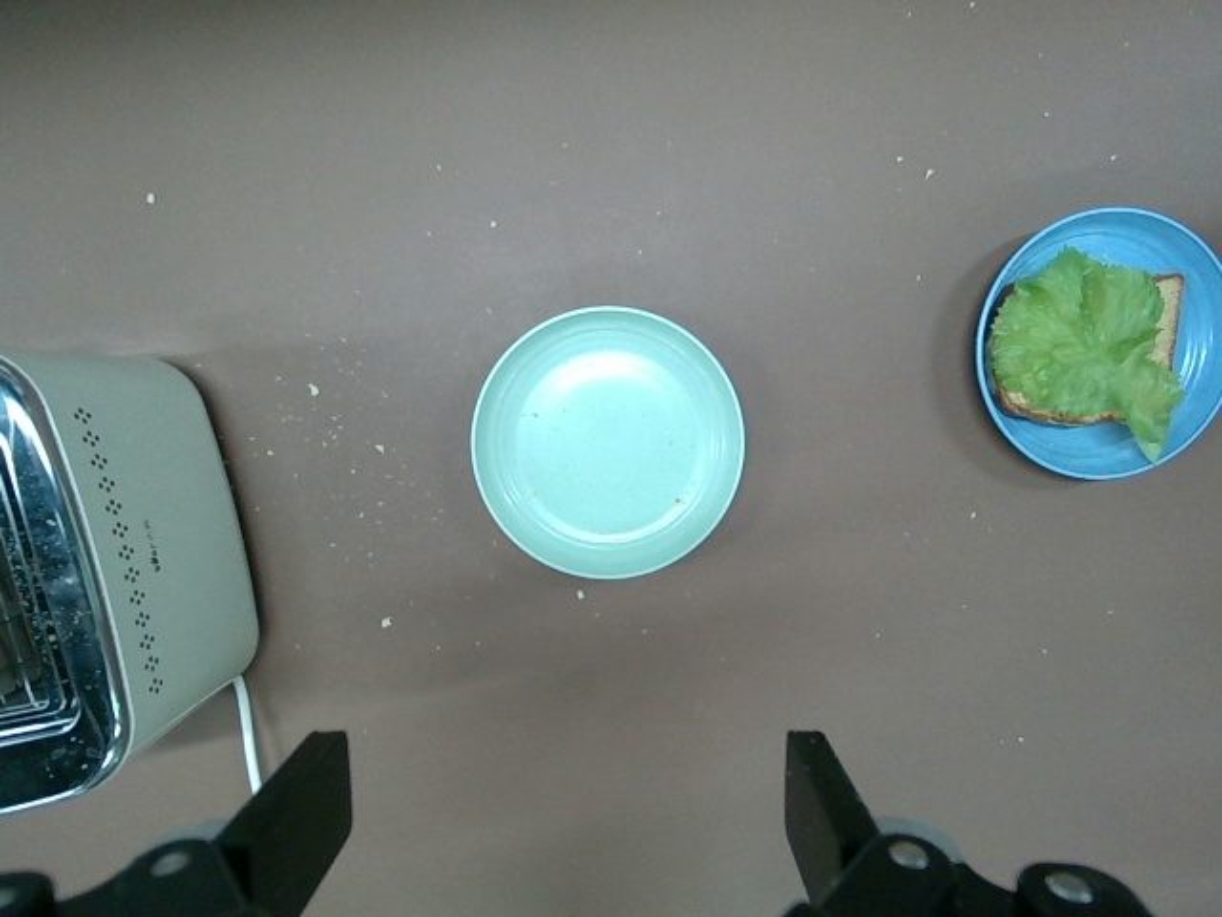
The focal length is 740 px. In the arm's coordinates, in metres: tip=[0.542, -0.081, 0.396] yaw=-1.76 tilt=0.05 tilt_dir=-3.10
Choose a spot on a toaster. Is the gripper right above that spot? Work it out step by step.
Toaster: at (128, 621)
Spot straight below the gripper: (598, 479)
Error right in the picture ≈ -0.258 m
Error up in the picture ≈ -0.050 m
Picture right, in the arm's axes = (cos(yaw), sin(yaw)) = (cos(-1.76), sin(-1.76)) = (-0.188, -0.982)
Picture up, in the arm's axes = (-sin(yaw), cos(yaw)) = (0.982, -0.188)
Move = error right × picture right + error up × picture up = -0.258 × (-0.188, -0.982) + (-0.050) × (0.982, -0.188) = (-0.001, 0.263) m
Target = tip + move = (0.542, -0.081) + (-0.001, 0.263) = (0.541, 0.182) m
Length of the move = √((-0.001)² + 0.263²) = 0.263 m
Lined up (within 0.02 m)? 0.263 ≥ 0.02, so no
